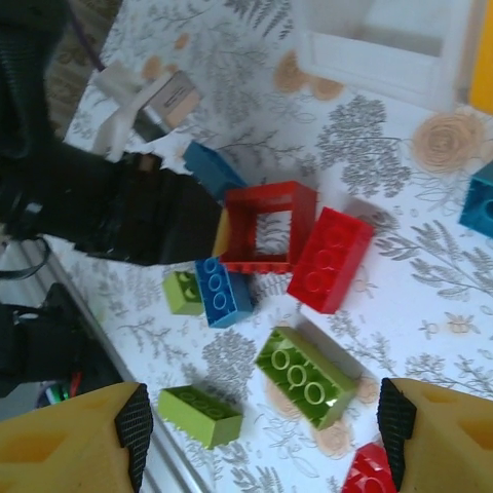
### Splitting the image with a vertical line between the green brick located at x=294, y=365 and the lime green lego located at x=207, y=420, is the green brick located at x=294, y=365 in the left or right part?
Right.

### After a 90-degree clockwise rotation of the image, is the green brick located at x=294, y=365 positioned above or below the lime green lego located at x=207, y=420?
Below.

